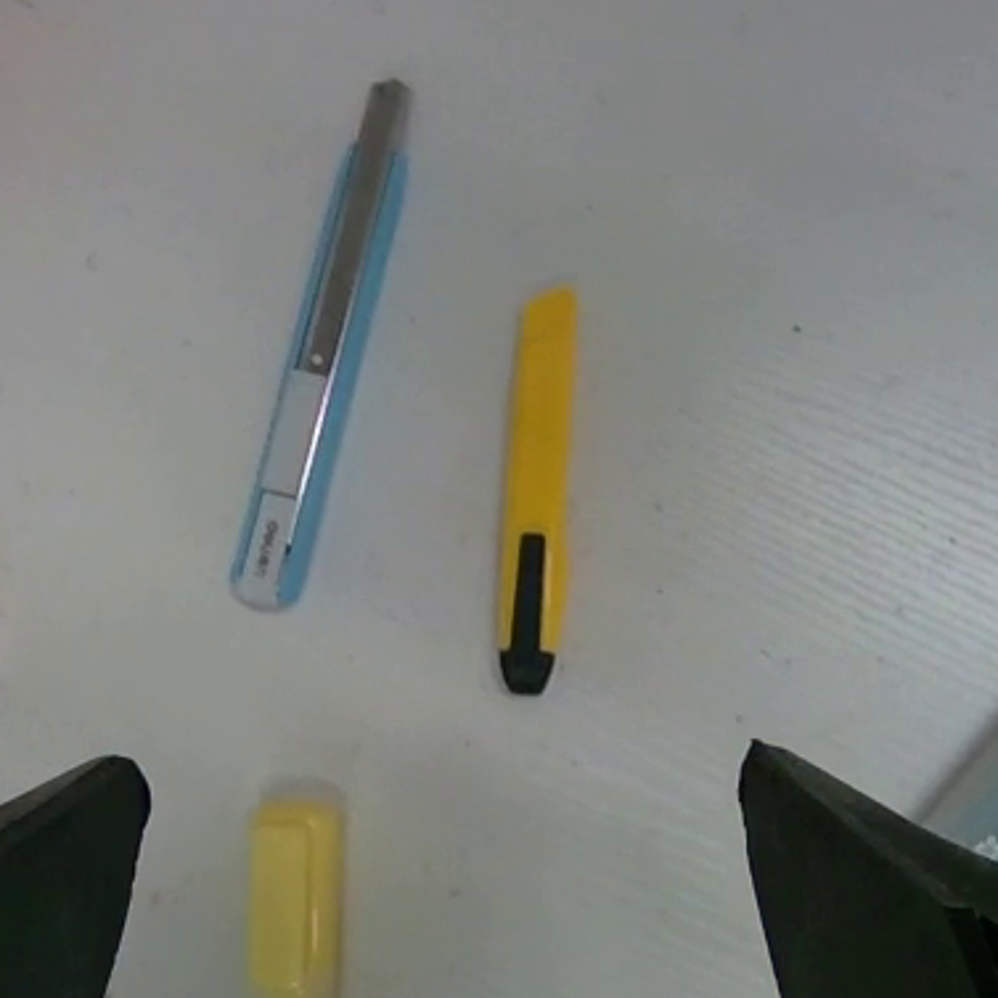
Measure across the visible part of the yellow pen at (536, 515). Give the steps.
Real span ≈ 10.2 cm
Edge pixels: (528, 695), (547, 293)
Span in the image = √((547 - 528)² + (695 - 293)²) = 402 px
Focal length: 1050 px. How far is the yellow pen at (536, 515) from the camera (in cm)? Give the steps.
Depth = focal length × real span / span in the image = 1050 × 10.2 / 402 = 26.6 cm
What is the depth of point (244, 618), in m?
0.281
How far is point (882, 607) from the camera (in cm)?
25.1
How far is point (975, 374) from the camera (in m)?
0.249
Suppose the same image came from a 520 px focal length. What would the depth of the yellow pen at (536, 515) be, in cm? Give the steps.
Depth = focal length × real span / span in the image = 520 × 10.2 / 402 = 13.2 cm
